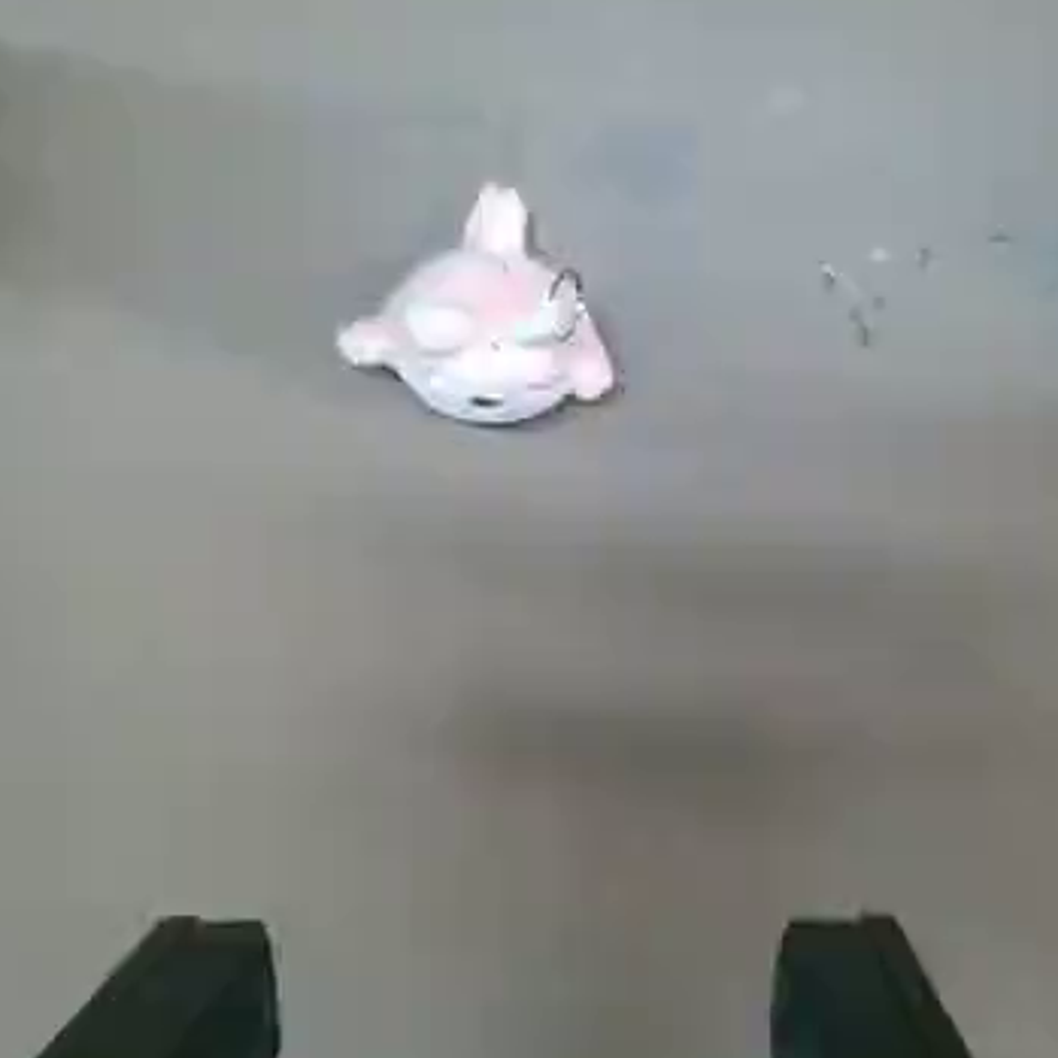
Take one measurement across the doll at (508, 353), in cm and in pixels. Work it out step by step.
Real size ≈ 7.8 cm
Edges: (418, 264), (560, 405)
Size in the image = √((560 - 418)² + (405 - 264)²) = 200 px
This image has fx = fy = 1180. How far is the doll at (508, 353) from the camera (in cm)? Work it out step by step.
Distance = focal length · real size / size in the image = 1180 · 7.8 / 200 = 46.0 cm
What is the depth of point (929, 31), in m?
0.482
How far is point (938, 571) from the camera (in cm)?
52.7
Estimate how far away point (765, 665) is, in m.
0.538
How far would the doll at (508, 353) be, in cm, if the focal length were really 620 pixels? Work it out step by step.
Distance = focal length · real size / size in the image = 620 · 7.8 / 200 = 24.2 cm
